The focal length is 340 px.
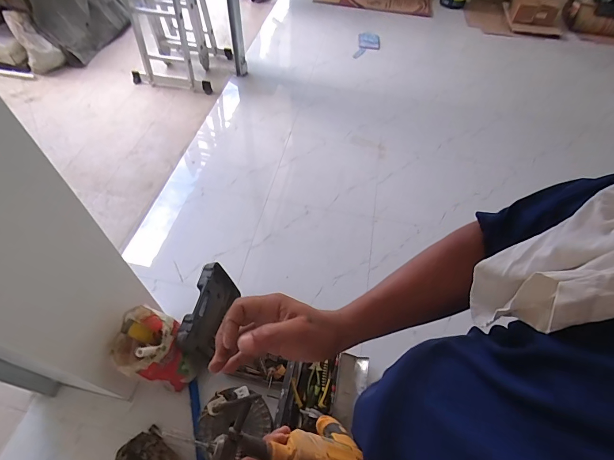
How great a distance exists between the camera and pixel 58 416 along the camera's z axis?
122.7cm

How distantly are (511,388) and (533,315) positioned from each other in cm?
5.8

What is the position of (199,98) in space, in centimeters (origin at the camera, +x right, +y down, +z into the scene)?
(-78.4, -96.1, 248.1)

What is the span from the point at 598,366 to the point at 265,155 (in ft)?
7.119

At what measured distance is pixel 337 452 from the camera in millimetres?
423

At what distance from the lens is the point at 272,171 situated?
208.4 cm

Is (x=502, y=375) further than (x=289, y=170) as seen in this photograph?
No

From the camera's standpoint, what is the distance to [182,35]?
2383 millimetres

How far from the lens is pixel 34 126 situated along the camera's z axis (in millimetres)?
2190

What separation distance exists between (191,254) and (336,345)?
4.591 feet

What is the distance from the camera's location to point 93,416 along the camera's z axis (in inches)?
49.84

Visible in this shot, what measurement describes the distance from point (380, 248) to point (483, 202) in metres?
0.721

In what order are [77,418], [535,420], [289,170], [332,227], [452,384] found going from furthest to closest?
[289,170] > [332,227] > [77,418] > [452,384] > [535,420]

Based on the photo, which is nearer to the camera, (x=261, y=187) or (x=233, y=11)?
(x=261, y=187)

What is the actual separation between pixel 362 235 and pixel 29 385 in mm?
1454

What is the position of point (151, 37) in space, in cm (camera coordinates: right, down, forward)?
(-111.0, -137.5, 242.3)

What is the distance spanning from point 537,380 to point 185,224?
5.515 feet

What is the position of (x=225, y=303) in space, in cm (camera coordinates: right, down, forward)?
(-34.1, 30.9, 141.7)

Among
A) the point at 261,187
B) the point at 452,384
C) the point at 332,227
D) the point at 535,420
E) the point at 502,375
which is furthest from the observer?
the point at 261,187

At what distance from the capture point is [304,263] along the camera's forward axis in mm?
1639

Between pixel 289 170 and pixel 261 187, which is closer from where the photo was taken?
pixel 261 187

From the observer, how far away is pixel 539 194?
37.0 cm

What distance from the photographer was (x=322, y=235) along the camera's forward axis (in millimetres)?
1717
